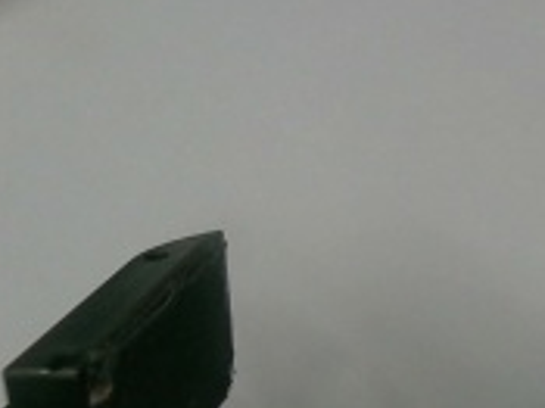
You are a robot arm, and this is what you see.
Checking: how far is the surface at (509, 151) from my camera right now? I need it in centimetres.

About 17.1 centimeters.

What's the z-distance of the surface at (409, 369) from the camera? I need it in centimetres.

About 13.2 centimeters.

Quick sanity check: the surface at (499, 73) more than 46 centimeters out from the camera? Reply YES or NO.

NO.

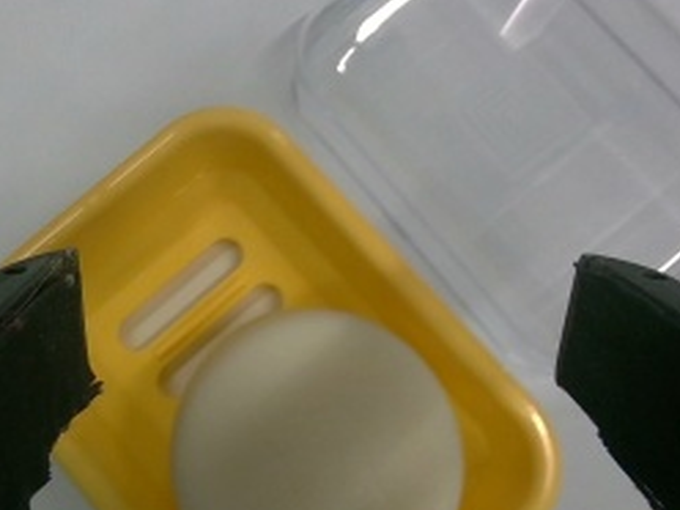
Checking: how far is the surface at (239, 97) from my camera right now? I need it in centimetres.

About 18.7 centimeters.

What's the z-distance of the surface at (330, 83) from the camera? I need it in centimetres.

About 19.0 centimeters.

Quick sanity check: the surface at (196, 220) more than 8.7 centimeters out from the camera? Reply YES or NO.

YES.

